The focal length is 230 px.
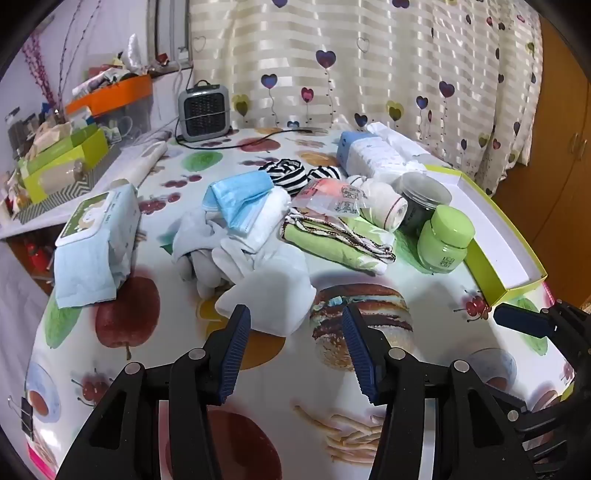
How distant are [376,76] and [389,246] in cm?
65.8

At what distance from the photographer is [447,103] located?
1.882 ft

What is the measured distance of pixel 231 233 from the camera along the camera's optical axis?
0.643 ft

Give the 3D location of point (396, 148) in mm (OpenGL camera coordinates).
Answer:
(141, 142, -272)

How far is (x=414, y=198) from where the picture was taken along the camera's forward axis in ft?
0.739

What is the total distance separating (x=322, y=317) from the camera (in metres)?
0.182

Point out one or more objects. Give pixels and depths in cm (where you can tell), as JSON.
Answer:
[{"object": "tissue pack", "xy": [369, 155], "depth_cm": 27.3}, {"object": "wet-wipe pack", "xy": [96, 236]}, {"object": "dark lidded jar", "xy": [421, 199], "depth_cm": 22.0}, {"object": "green jar", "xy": [443, 240], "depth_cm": 19.1}, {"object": "rolled white towel", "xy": [384, 207], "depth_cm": 22.1}, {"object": "folded green cloth", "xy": [340, 244], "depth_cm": 20.6}]

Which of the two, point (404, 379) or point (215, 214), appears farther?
point (215, 214)

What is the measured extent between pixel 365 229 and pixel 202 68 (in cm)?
60.7

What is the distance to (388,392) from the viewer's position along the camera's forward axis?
0.202 feet

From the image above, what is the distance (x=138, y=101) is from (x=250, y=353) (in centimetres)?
76.4

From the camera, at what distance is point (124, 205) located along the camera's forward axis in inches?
7.97

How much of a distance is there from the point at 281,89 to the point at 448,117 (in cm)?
63.4

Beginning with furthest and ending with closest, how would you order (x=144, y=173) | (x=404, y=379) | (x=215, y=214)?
(x=144, y=173)
(x=215, y=214)
(x=404, y=379)

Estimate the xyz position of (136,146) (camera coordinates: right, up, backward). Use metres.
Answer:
(-0.460, 0.302, -0.490)

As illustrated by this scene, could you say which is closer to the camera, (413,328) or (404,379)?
(404,379)

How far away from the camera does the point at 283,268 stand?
0.526 feet

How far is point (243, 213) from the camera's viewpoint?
0.204 m
